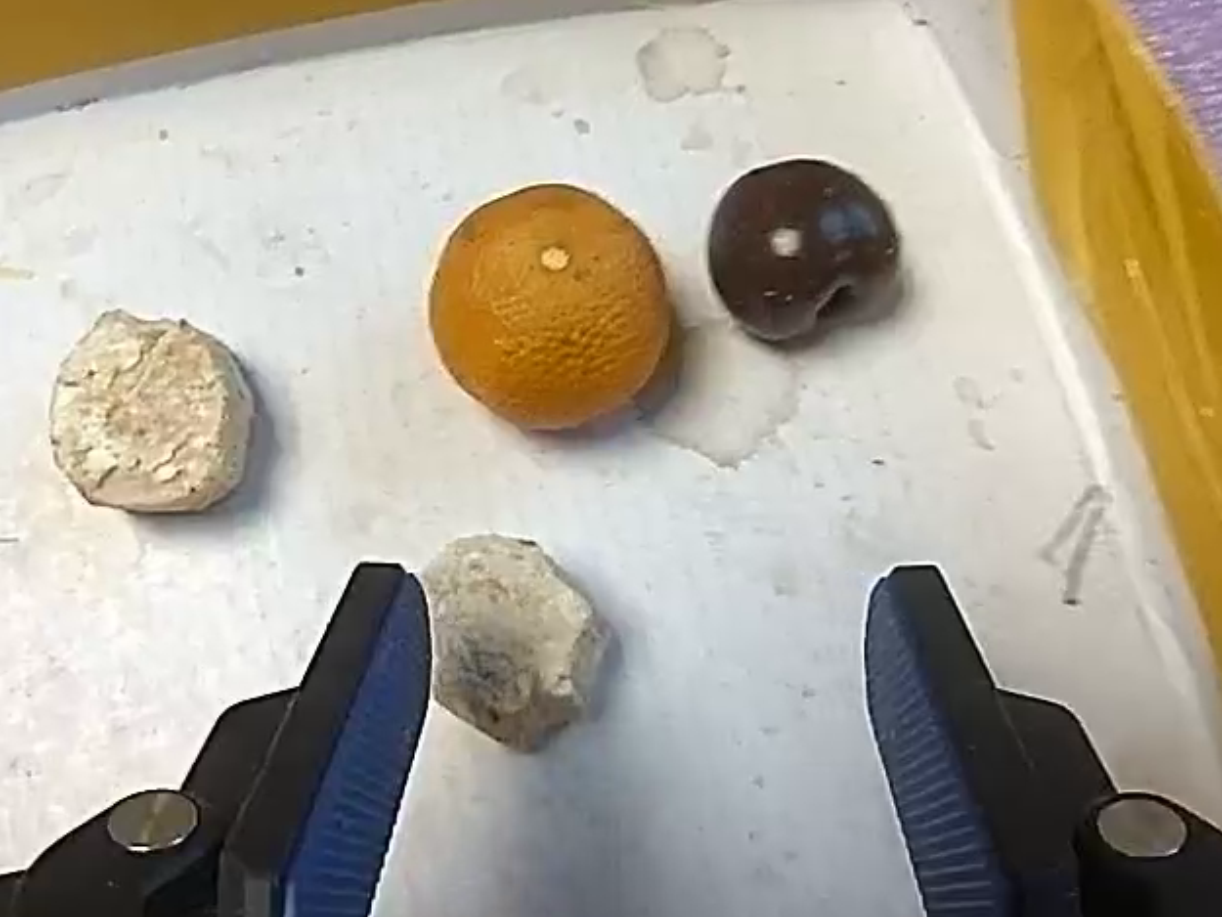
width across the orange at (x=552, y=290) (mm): 31
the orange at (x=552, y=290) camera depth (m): 0.151
